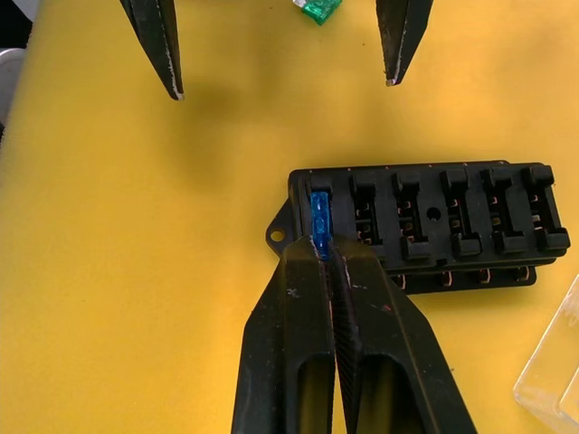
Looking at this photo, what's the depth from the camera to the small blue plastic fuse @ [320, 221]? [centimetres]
10.9 cm.
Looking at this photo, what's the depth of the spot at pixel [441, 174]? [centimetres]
12.8 cm.
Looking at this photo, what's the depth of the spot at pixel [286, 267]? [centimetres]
7.4 cm.
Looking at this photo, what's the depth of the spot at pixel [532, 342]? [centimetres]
13.3 cm.
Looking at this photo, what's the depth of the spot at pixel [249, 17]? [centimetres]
16.3 cm.
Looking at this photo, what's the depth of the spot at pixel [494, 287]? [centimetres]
13.1 cm.
